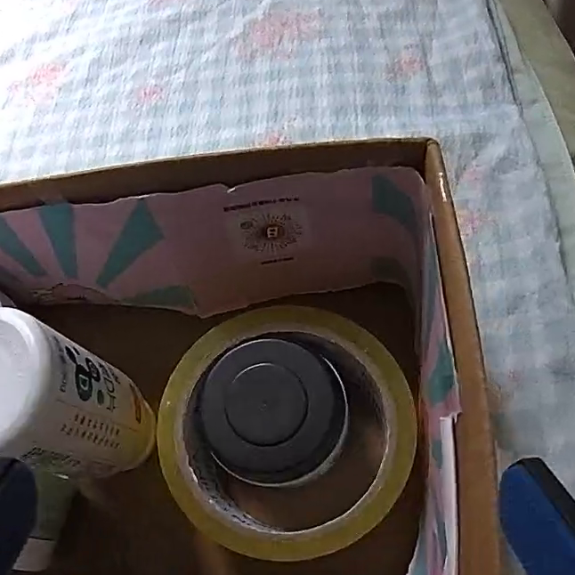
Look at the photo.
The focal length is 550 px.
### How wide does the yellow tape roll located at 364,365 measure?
Around 0.096m

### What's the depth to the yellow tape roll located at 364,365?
Around 0.196m

